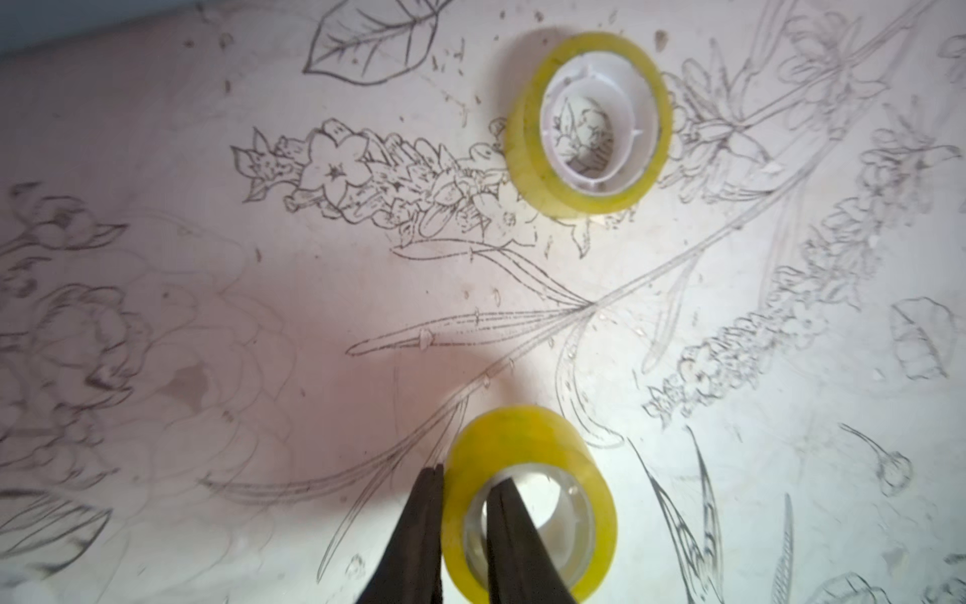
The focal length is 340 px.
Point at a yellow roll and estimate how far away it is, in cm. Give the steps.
Location: (551, 194)
Endpoints: (527, 87), (658, 176)
Apparent span = sqrt((658 - 527)**2 + (176 - 87)**2) = 158 px
Actual span ~ 4.4 cm
Depth = focal length * actual span / apparent span = 340 * 4.4 / 158 = 9.5 cm
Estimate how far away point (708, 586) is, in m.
0.140
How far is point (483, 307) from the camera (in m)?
0.109
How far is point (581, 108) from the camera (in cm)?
10.8
